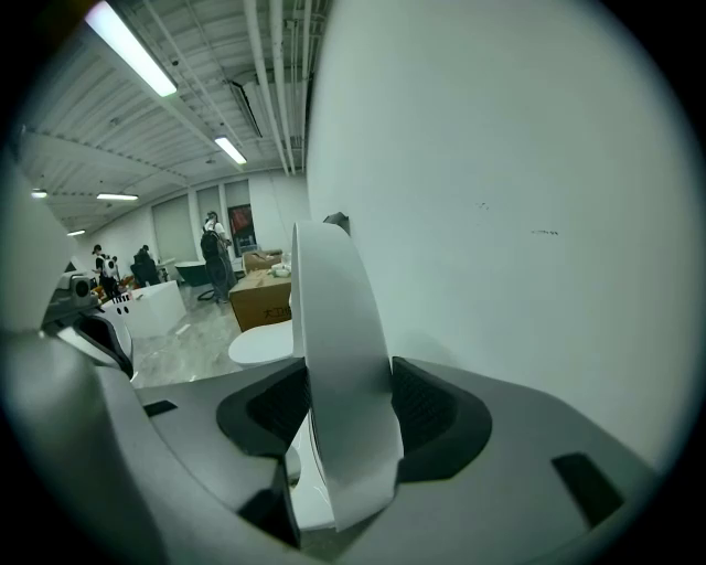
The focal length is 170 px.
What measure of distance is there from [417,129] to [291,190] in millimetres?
4491

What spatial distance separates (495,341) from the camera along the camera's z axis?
0.140 m

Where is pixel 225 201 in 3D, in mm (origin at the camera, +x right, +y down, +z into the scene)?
(-3391, -2076, 3541)

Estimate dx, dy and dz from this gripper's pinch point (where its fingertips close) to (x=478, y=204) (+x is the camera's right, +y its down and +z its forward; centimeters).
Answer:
(13.6, -13.0, 3.3)

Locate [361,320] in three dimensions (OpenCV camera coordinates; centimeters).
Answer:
(0.5, 2.4, 9.5)

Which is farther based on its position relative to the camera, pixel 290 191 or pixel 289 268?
pixel 290 191

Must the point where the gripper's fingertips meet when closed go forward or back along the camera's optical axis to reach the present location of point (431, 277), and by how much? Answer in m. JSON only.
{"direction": "forward", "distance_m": 0.131}

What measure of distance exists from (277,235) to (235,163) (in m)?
1.987

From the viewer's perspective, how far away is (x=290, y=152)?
254.7cm

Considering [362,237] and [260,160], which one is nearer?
[362,237]

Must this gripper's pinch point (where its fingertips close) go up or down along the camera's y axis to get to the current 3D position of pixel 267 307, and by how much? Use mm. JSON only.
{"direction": "down", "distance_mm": 161}

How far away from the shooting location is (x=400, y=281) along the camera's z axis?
0.330 metres

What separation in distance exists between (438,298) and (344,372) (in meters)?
0.196

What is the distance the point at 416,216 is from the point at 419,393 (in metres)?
0.244

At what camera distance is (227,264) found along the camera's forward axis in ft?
7.731

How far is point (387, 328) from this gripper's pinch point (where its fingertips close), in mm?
355

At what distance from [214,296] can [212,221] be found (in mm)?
1461

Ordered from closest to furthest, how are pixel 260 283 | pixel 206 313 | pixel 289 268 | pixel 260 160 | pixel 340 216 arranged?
1. pixel 340 216
2. pixel 260 283
3. pixel 289 268
4. pixel 206 313
5. pixel 260 160

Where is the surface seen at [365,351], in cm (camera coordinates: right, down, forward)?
(0.7, 4.1, 8.9)

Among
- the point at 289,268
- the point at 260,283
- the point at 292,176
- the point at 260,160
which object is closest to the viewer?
the point at 260,283

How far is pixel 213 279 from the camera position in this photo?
7.338 feet

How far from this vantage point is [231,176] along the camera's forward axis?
3.342 metres

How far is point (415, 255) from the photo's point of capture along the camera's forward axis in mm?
269

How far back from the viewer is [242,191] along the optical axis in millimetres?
3600

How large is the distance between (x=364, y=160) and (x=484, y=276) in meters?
0.400

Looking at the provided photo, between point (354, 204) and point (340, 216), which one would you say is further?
point (340, 216)

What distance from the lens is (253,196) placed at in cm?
363.3
